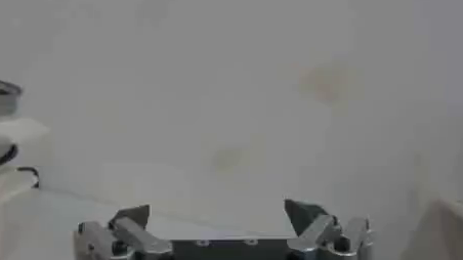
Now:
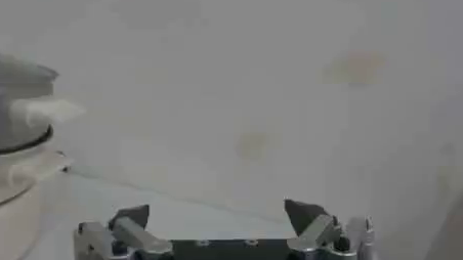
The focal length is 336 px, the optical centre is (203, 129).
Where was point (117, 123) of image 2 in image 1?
[91, 137]
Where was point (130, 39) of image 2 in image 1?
[104, 53]
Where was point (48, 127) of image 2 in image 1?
[12, 146]
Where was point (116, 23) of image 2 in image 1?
[89, 37]
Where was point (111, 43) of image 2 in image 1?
[84, 57]
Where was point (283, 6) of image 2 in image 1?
[255, 22]
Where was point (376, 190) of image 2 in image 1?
[349, 202]
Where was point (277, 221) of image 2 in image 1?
[252, 234]
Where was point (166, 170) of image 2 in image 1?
[141, 184]
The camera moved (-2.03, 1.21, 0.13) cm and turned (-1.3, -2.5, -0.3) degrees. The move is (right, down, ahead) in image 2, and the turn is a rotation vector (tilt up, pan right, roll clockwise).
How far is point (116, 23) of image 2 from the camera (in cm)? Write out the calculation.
Match in image 1: (89, 37)
Lens distortion: small
With the camera's turn undone = (89, 37) rotated by (1.3, 2.5, 0.3) degrees = (105, 30)
Shift in x = 105 - 116 = -11 px
Pixels from centre = 105 - 203 = -98 px
Depth = (focal length · move right - pixels from centre · move ahead) / shift = (336 · (-2.03) - (-98) · 0.13) / (-11) = (-682.08 - (-12.74)) / (-11) = -669.34 / (-11) = 60.8 cm
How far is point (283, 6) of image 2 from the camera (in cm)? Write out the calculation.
Match in image 1: (255, 22)
Lens distortion: small
With the camera's turn undone = (255, 22) rotated by (1.3, 2.5, 0.3) degrees = (271, 13)
Shift in x = 271 - 283 = -12 px
Pixels from centre = 271 - 203 = 68 px
Depth = (focal length · move right - pixels from centre · move ahead) / shift = (336 · (-2.03) - 68 · 0.13) / (-12) = (-682.08 - 8.84) / (-12) = -690.92 / (-12) = 57.6 cm
